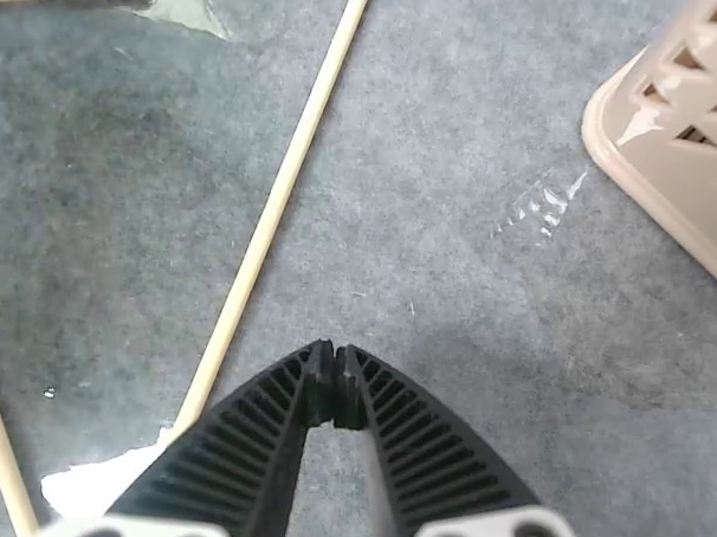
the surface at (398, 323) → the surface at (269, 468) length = 0.08 metres
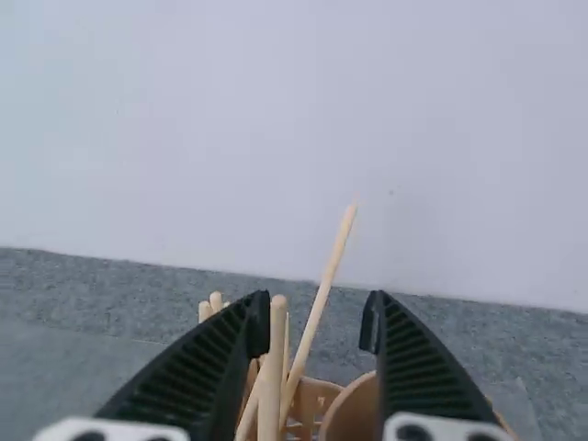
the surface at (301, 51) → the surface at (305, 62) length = 0.01 metres
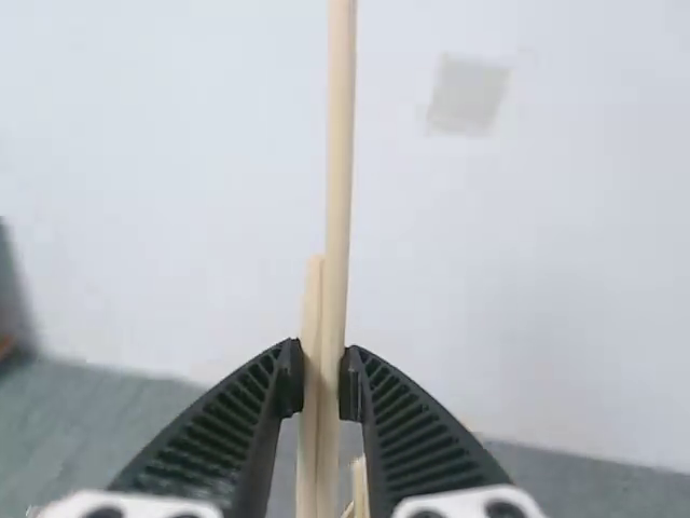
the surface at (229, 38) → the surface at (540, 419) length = 0.51 metres
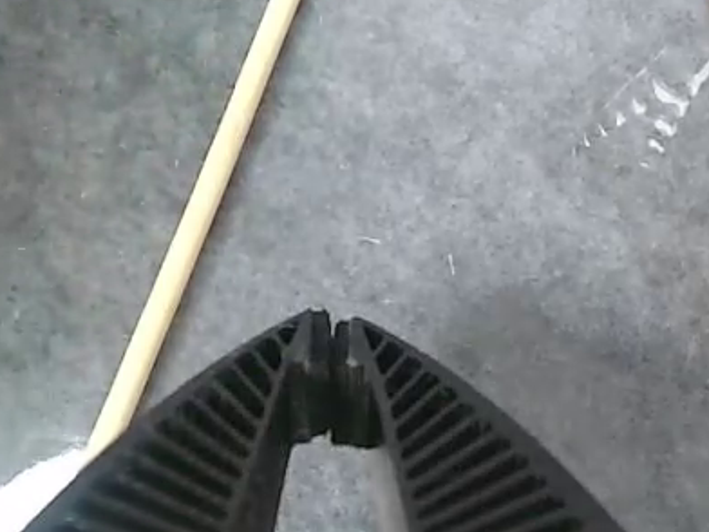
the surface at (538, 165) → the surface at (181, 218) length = 0.07 metres
